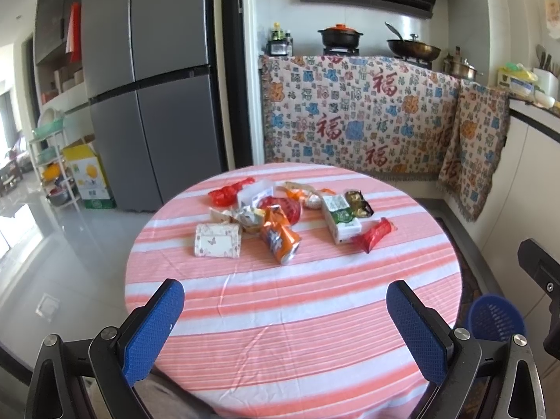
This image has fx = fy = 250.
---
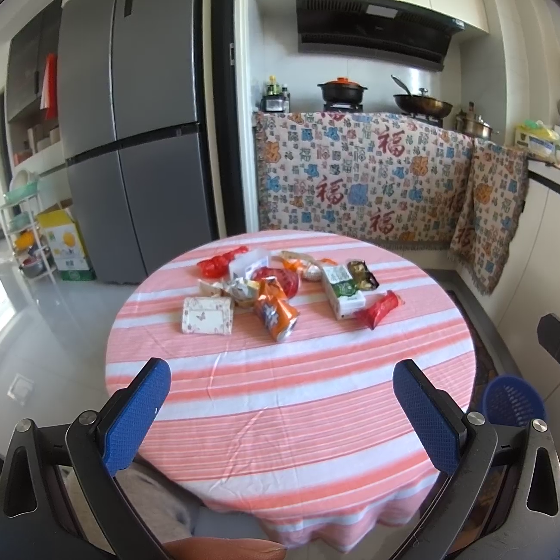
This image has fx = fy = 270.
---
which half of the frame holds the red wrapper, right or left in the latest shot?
right
